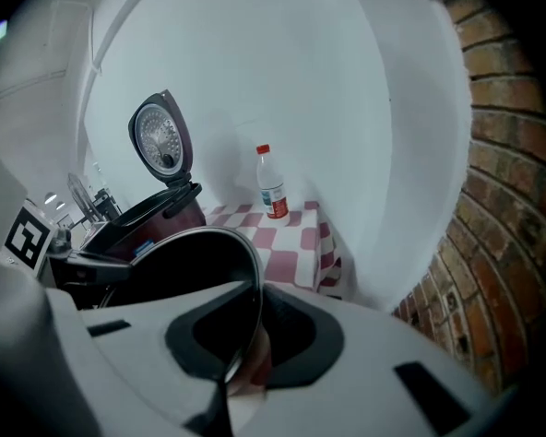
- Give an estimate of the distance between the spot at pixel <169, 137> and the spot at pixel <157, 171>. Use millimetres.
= 153
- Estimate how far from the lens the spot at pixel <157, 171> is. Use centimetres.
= 38.3
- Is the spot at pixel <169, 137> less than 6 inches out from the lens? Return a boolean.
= False
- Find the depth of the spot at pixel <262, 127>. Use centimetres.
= 39.4
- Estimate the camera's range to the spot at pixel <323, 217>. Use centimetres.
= 51.3
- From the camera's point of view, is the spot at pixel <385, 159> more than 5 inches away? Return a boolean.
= True
